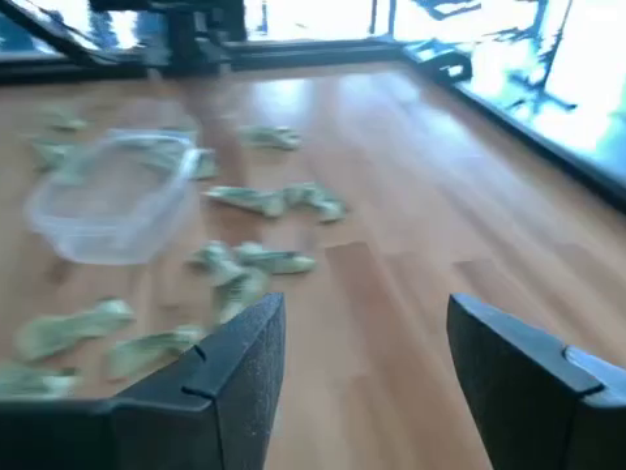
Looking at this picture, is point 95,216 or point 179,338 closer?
point 179,338

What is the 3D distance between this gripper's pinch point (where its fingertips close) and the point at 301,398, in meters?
0.150

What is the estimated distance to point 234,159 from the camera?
0.458 meters

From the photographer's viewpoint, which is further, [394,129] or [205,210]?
[394,129]

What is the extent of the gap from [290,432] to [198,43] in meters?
0.624

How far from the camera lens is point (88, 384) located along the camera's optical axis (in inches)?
9.67

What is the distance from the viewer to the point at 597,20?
10.047 feet

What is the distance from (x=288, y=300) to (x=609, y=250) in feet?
0.887

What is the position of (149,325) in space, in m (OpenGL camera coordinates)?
(-0.107, -0.059, -0.280)

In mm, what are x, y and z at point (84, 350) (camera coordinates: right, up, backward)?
(-141, -71, -264)

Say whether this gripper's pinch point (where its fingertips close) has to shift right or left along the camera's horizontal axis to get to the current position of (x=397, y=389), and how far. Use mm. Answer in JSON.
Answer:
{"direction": "right", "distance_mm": 34}

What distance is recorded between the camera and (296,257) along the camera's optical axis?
1.084 ft

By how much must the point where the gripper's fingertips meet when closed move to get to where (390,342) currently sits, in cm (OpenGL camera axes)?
(3.5, -5.0, -16.0)

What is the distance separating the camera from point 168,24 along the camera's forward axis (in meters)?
0.638

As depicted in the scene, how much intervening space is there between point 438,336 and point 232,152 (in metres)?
0.306

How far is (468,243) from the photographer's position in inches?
13.66

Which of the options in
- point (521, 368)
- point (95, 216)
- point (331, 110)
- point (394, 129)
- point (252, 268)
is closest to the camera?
point (521, 368)

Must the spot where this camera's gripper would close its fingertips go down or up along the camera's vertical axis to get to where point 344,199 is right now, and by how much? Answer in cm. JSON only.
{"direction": "up", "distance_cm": 5.3}

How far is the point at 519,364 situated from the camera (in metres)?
0.071

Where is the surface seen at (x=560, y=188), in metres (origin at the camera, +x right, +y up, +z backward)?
(0.250, 0.047, -0.416)

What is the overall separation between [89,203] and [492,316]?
1.270 feet

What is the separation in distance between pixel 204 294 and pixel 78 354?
0.083m

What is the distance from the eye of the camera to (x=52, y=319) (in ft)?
0.913

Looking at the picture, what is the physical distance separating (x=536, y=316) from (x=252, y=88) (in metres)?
0.503

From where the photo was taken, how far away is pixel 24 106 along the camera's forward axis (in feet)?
1.860

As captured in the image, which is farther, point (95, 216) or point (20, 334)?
point (95, 216)

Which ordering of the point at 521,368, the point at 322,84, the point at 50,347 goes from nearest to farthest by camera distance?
1. the point at 521,368
2. the point at 50,347
3. the point at 322,84
